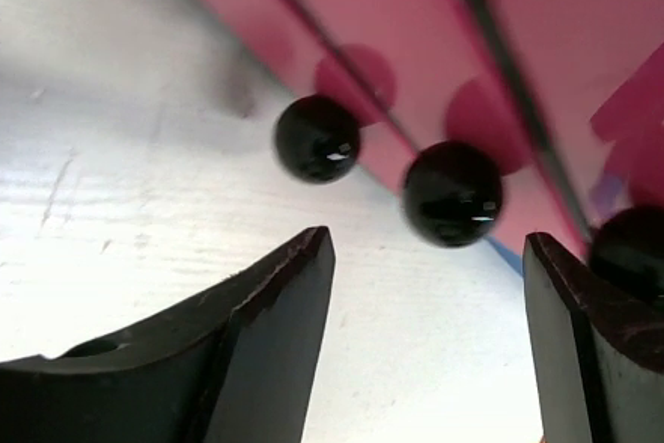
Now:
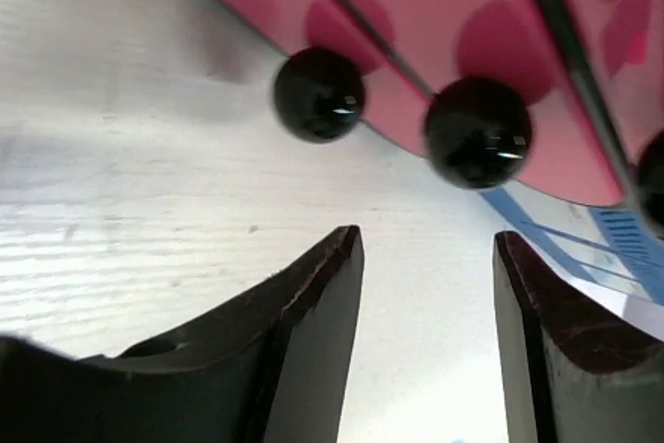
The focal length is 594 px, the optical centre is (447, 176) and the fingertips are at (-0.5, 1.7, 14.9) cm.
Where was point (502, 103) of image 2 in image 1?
[477, 169]
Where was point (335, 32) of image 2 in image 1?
[339, 85]
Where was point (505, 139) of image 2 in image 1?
[475, 203]
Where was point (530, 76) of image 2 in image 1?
[506, 150]
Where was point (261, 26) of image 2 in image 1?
[279, 69]
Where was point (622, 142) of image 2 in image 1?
[586, 217]
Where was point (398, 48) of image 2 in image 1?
[394, 108]
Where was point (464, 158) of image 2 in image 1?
[440, 215]
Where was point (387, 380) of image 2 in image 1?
[379, 409]
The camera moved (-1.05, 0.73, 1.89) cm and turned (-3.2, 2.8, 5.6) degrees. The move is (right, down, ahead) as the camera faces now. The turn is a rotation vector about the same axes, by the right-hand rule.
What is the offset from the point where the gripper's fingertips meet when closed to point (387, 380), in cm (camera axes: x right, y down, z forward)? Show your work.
Match in image 1: (379, 409)
Lens distortion: small, but the parallax is too slight for a reliable depth
Depth ~ 33.3 cm
Right of the camera = (x - centre x) * depth / focal length = (387 - 447) * 33.3 / 594 = -3.4 cm
Down from the camera = (y - centre y) * depth / focal length = (380 - 176) * 33.3 / 594 = 11.4 cm
Offset = (right, down, depth) - fingertips = (-3.4, 11.4, 33.3) - (-0.5, 1.7, 14.9) = (-2.9, 9.7, 18.4) cm
Is that point where the fingertips would close? no
